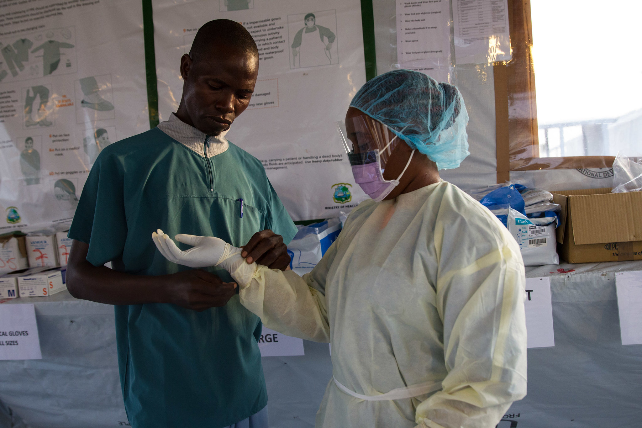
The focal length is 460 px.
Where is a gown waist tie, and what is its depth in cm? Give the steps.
Location: (396, 391)
Edge pixels: (339, 389), (441, 388)
Apparent size = √((441 - 339)² + (389 - 388)²) = 102 px
Real size ≈ 18.0 cm
Depth = focal length · real size / apparent size = 460 · 18.0 / 102 = 81.2 cm
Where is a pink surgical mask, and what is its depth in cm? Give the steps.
Location: (373, 174)
Edge pixels: (348, 155), (392, 188)
Apparent size = √((392 - 348)² + (188 - 155)²) = 55 px
Real size ≈ 11.1 cm
Depth = focal length · real size / apparent size = 460 · 11.1 / 55 = 92.8 cm
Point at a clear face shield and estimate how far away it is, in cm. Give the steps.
Location: (370, 154)
Edge pixels: (357, 116), (384, 198)
Apparent size = √((384 - 357)² + (198 - 116)²) = 86 px
Real size ≈ 17.0 cm
Depth = focal length · real size / apparent size = 460 · 17.0 / 86 = 90.9 cm
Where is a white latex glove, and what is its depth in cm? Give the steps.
Location: (205, 255)
Edge pixels: (151, 237), (255, 270)
Apparent size = √((255 - 151)² + (270 - 237)²) = 109 px
Real size ≈ 21.6 cm
Depth = focal length · real size / apparent size = 460 · 21.6 / 109 = 91.2 cm
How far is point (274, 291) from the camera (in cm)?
93.9
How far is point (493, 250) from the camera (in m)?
0.724
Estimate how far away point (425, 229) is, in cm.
81.0
